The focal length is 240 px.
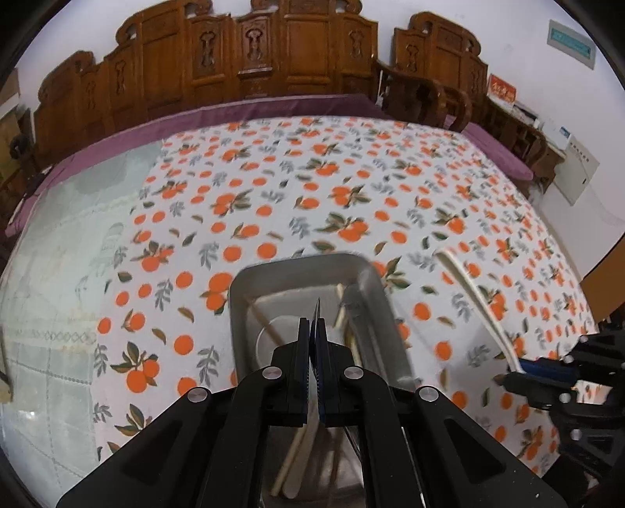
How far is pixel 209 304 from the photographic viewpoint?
22.7 cm

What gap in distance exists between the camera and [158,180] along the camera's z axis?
343 millimetres

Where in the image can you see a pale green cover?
[58,274]

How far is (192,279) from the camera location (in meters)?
0.241

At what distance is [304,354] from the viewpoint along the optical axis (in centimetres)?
9.5

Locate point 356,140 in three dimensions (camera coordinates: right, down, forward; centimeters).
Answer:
(9.2, -25.9, 44.2)

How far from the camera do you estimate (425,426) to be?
0.176 feet

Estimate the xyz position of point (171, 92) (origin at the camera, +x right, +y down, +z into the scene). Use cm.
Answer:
(-67.1, -82.8, 77.4)

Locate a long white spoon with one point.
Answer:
(468, 285)

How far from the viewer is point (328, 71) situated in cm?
86.9

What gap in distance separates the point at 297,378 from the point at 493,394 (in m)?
0.249

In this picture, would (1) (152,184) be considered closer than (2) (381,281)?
No

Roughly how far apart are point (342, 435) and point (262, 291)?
0.474ft

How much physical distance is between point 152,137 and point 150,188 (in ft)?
2.052

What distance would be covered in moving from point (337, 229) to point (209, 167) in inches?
9.92

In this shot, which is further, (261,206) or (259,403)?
(261,206)

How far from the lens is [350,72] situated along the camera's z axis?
0.880m

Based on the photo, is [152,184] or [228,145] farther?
[228,145]

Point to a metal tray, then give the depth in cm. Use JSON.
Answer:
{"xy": [367, 288], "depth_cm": 21.5}

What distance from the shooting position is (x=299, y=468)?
13.8 centimetres
